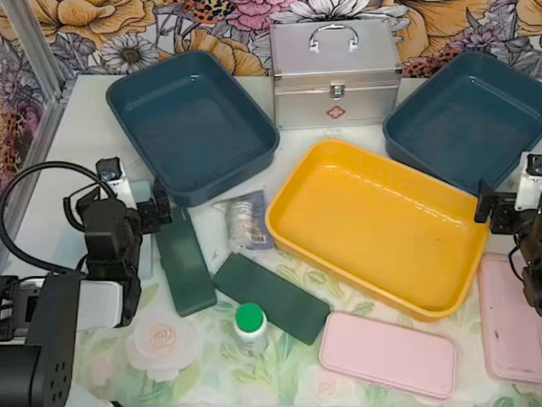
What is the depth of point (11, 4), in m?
1.063
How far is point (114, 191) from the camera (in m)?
0.804
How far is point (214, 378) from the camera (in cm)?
84.0
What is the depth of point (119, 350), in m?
0.863
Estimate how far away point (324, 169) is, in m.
1.058
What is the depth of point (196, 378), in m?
0.840
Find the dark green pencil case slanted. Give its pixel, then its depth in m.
(297, 313), 0.882 m
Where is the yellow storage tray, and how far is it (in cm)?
(335, 204), 102.7 cm
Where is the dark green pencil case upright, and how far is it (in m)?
(191, 288), 0.914 m
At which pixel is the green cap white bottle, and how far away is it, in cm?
(250, 320), 79.2 cm
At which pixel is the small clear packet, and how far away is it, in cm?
(249, 227), 96.5 cm
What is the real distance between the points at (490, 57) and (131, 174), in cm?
81.8
